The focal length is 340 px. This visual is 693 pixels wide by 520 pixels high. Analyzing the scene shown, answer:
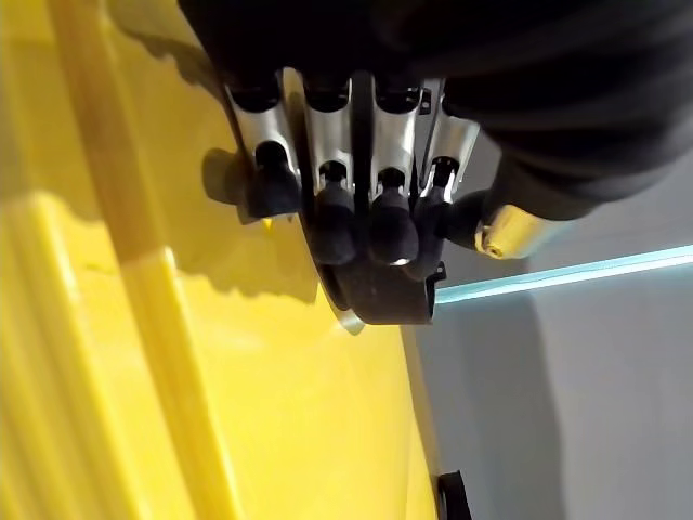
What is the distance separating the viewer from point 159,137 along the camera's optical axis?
73mm

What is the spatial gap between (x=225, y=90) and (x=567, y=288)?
785mm

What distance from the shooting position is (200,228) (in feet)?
0.26

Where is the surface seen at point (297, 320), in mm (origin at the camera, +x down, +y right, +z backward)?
(15, -19, -121)

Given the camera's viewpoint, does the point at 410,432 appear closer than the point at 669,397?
Yes

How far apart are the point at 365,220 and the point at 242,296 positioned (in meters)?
0.05

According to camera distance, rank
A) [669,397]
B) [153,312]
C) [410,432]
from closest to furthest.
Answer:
[153,312], [410,432], [669,397]

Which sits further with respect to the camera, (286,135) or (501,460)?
(501,460)

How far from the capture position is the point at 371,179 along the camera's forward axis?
0.10m

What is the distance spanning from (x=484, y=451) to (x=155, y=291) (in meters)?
0.88

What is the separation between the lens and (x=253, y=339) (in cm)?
9.5

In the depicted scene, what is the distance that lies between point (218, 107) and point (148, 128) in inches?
1.05

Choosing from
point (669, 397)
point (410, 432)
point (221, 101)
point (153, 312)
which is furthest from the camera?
point (669, 397)

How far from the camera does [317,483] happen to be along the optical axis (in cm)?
12.6

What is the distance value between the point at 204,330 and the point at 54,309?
0.03 metres

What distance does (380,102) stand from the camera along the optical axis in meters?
0.09

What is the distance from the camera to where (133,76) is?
0.07 meters

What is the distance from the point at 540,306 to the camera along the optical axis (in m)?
0.72

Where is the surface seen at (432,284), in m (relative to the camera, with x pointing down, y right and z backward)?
(0.002, 0.037, -0.154)

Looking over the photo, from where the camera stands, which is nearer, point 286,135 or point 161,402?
point 161,402

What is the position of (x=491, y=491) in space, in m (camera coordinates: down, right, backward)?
(0.493, 0.324, -0.782)

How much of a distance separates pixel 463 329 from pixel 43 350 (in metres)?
0.78

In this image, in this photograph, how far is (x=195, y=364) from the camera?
76 mm
